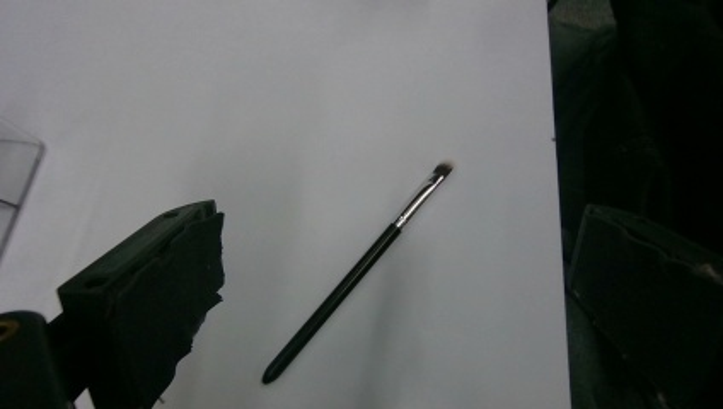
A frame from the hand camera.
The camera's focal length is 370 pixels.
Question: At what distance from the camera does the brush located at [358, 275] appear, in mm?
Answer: About 198 millimeters from the camera.

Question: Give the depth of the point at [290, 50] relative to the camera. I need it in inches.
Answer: Close to 9.8 inches.

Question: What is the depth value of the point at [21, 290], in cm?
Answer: Somewhere near 19.4 centimeters.

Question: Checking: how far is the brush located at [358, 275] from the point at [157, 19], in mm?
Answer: Just about 226 millimeters.

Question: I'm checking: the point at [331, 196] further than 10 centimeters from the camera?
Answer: yes

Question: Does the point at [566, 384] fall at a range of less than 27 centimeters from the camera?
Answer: yes

